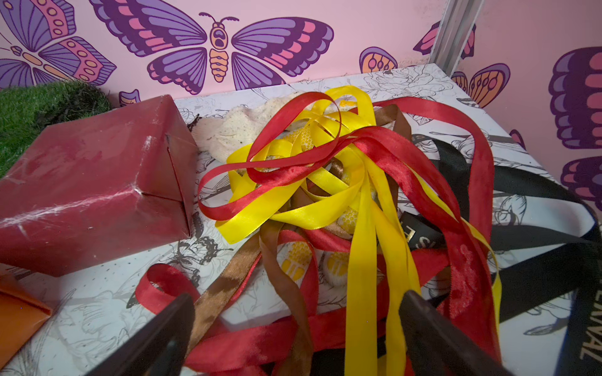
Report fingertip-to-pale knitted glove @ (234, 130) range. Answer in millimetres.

243 mm.

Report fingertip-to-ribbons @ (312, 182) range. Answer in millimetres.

135 mm.

